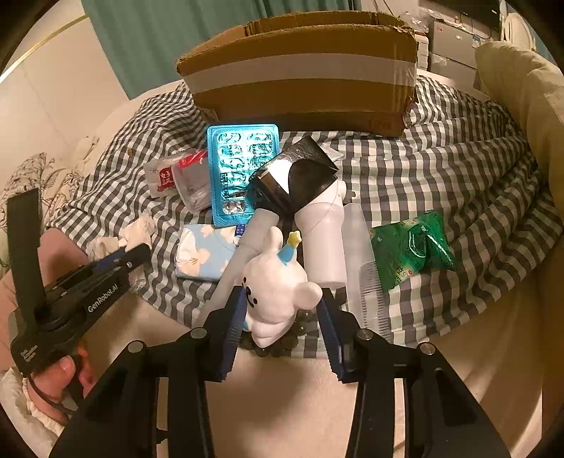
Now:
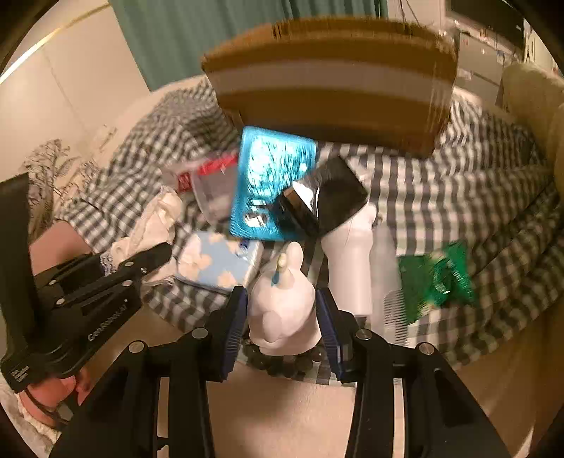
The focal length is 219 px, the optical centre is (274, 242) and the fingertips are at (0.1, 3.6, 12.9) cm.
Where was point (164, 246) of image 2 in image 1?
[145, 246]
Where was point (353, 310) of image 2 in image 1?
[326, 278]
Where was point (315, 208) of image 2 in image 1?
[287, 187]
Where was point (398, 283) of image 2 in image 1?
[375, 253]
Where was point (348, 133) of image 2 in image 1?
[318, 119]
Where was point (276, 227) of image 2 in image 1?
[254, 211]
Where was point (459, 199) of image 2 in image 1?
[431, 171]
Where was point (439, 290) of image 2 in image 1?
[416, 254]
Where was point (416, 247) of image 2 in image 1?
[391, 219]
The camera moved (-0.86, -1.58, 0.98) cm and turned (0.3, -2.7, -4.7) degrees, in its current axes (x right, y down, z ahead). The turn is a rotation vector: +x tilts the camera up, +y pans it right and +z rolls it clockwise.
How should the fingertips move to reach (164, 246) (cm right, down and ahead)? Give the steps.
In image 1: (145, 246)
Lens distortion: too large to triangulate
Depth ≈ 16.0 cm
Right of the camera ≈ -8.9 cm
Down from the camera ≈ 0.3 cm
Offset = (right, down, depth) - fingertips = (-8.9, 0.3, 16.0) - (0.1, 3.6, 12.9) = (-9.0, -3.3, 3.1) cm
Between the fingers? no
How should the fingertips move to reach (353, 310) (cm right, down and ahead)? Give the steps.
In image 1: (326, 278)
Lens distortion: too large to triangulate
Depth ≈ 13.7 cm
Right of the camera ≈ 5.3 cm
Down from the camera ≈ 4.6 cm
Offset = (right, down, depth) - fingertips = (5.3, 4.6, 13.7) - (0.1, 3.6, 12.9) = (5.2, 1.0, 0.8) cm
Between the fingers? no
